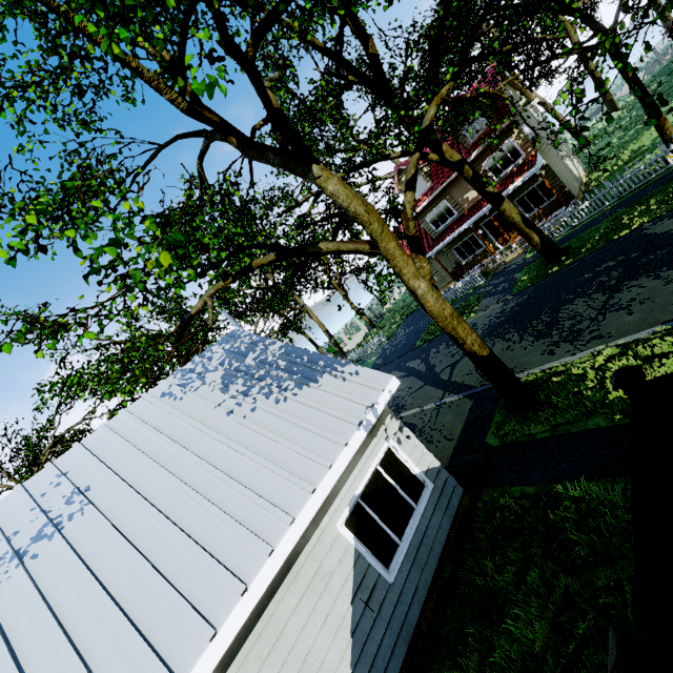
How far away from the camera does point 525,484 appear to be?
22.0ft

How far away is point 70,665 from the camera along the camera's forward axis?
3789 millimetres

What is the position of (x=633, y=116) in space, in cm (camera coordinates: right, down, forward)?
(2502, -1856, 2834)

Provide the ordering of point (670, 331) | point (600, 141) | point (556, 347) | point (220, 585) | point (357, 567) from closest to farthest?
point (220, 585) → point (357, 567) → point (670, 331) → point (556, 347) → point (600, 141)

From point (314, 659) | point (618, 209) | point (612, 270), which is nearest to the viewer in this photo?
point (314, 659)

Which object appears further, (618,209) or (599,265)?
(618,209)

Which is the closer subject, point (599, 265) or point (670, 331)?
point (670, 331)

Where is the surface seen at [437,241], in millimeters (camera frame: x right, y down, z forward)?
(7129, -6686, 23641)

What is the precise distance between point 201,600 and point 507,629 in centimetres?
416

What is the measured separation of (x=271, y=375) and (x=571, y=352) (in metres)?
8.11

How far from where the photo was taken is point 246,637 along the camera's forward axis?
14.3 ft

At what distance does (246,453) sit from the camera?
19.0 feet

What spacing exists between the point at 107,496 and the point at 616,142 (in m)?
35.7

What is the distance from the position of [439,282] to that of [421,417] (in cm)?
1771

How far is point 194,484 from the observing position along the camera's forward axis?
552 cm

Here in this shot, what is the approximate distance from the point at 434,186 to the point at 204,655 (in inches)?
970

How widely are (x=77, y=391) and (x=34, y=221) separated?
10155 millimetres

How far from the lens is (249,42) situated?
6332 millimetres

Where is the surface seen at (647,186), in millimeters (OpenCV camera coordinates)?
(13195, -6363, 14289)

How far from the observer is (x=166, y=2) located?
13.9ft

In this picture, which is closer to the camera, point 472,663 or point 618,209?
point 472,663

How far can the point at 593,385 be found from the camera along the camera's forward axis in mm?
7562

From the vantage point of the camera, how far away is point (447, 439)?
10.1 meters
